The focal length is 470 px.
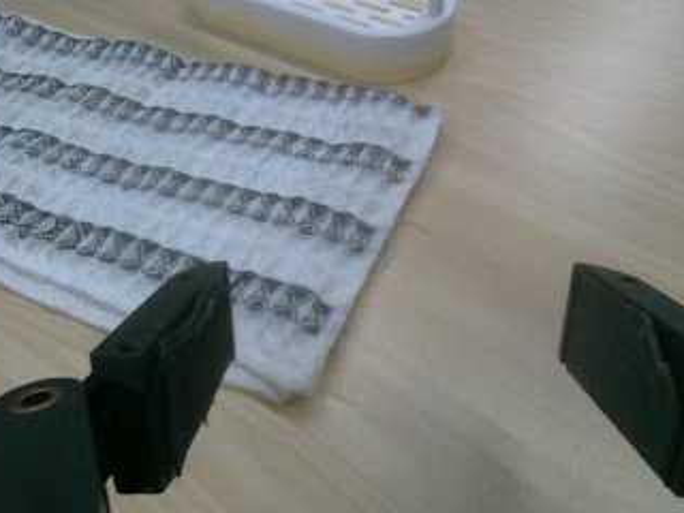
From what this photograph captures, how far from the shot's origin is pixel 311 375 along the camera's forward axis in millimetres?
146

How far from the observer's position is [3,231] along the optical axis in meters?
0.194

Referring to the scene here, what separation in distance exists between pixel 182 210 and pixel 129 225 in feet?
0.072

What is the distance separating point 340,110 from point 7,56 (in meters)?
0.207

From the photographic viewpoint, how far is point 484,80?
0.742ft

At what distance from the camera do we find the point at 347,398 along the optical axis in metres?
0.141

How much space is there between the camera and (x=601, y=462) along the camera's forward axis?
0.406 ft

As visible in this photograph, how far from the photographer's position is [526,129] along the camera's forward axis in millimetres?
203

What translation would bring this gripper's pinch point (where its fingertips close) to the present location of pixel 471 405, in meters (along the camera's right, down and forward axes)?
(0.026, 0.037, 0.024)

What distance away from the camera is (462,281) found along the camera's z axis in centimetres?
16.1

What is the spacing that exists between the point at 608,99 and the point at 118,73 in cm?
25.1

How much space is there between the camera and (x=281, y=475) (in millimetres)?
130

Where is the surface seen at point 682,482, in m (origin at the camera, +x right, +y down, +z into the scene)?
(0.051, 0.034, 0.067)

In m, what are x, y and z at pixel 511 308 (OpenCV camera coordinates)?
(0.057, 0.017, 0.153)

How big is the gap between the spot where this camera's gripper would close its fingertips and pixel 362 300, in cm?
4.9

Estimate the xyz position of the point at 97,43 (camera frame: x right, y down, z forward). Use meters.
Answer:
(-0.142, -0.124, 0.272)

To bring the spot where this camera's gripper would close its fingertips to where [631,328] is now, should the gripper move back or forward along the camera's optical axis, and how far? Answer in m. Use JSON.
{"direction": "back", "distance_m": 0.035}

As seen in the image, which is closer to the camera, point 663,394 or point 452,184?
point 663,394

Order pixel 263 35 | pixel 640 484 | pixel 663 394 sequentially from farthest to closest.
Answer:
pixel 263 35, pixel 640 484, pixel 663 394

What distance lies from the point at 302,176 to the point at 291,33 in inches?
3.80

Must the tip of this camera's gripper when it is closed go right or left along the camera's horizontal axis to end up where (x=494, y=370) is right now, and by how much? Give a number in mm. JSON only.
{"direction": "right", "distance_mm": 35}

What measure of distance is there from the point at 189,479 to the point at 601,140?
20.1 cm

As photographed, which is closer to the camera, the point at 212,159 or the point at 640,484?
the point at 640,484

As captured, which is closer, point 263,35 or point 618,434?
point 618,434

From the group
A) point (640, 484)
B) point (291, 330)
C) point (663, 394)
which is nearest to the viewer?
point (663, 394)

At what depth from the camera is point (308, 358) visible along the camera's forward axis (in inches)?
5.90

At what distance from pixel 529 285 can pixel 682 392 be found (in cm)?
9.2
